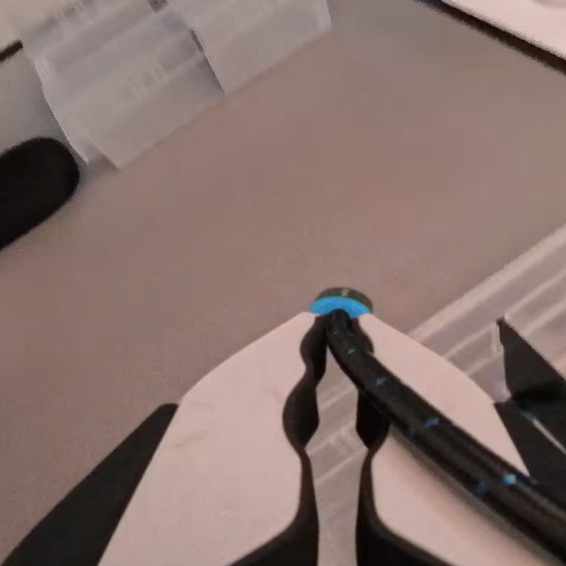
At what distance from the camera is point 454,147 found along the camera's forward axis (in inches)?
15.77

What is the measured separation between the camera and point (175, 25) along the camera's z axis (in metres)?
0.487

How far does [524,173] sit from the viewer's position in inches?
14.21

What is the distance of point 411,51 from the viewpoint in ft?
1.612

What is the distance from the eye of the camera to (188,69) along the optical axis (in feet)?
1.707

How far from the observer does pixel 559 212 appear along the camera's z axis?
1.085 feet

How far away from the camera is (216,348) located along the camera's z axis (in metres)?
0.376

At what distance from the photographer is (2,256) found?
0.543m
